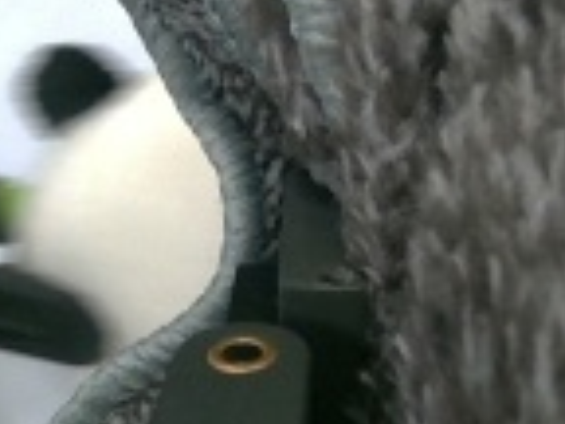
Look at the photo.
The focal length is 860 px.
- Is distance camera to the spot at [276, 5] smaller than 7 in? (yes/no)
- Yes.
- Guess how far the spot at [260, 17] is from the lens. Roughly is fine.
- 9 cm.
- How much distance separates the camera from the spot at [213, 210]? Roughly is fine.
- 23 cm.
